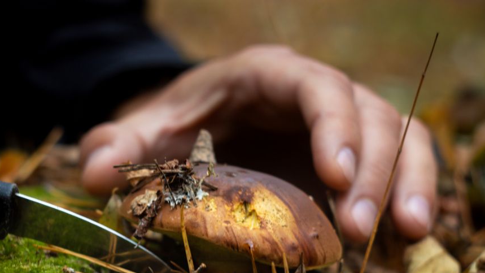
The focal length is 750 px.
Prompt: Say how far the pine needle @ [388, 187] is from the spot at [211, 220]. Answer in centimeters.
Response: Roughly 6.3 centimeters.

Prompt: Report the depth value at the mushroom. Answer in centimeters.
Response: Roughly 25.3 centimeters.

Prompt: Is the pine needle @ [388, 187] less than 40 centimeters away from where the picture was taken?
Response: Yes.

